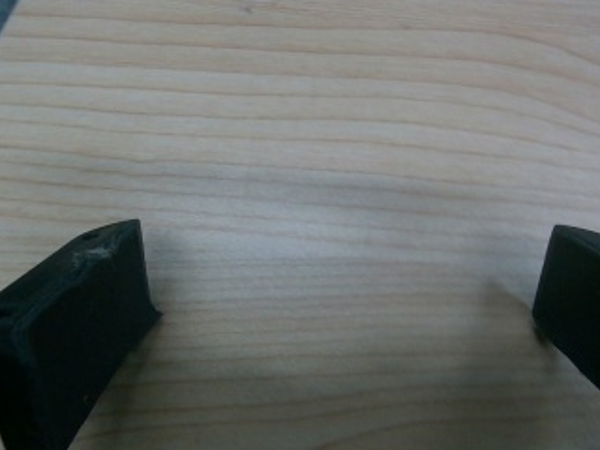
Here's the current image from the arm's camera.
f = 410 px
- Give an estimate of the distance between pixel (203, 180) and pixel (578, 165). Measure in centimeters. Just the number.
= 10.4
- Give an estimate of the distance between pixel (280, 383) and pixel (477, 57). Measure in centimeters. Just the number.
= 11.5
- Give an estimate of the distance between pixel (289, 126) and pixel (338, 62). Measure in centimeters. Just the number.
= 2.9
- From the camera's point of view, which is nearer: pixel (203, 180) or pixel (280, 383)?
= pixel (280, 383)
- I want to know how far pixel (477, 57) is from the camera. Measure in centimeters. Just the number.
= 13.0
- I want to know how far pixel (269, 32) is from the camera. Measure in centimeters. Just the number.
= 13.3
